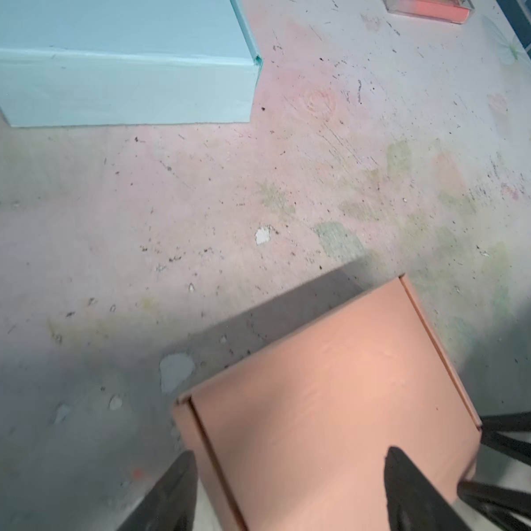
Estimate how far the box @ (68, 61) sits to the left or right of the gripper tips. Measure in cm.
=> The left-right offset of the box @ (68, 61) with respect to the end effector is 11.2 centimetres to the left.
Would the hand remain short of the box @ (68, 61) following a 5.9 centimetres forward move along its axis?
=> yes
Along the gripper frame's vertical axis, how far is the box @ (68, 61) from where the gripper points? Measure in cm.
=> The up/down move of the end effector in its own frame that lines it up with the box @ (68, 61) is 11.8 centimetres up.
